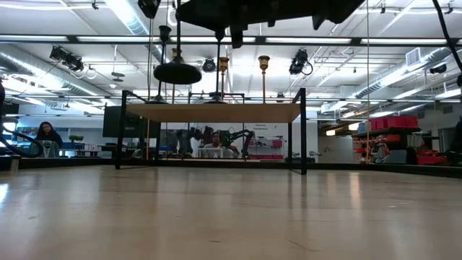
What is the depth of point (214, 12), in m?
0.330
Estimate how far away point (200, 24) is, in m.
0.363
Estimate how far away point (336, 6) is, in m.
0.345
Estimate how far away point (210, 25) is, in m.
0.357
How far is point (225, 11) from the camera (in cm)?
32.7
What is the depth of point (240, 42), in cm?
40.9
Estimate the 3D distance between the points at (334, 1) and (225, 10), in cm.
15.9
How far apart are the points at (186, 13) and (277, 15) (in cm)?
13.3
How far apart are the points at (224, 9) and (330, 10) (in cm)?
14.9
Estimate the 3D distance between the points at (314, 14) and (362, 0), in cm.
6.4
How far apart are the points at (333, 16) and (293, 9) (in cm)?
7.7
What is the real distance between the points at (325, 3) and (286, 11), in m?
0.054
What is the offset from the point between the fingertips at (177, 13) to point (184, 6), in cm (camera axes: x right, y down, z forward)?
1.3, -0.6, -0.8
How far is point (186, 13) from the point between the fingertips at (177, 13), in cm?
1.9
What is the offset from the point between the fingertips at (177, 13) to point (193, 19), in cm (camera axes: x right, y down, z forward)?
2.5, 1.2, -0.6
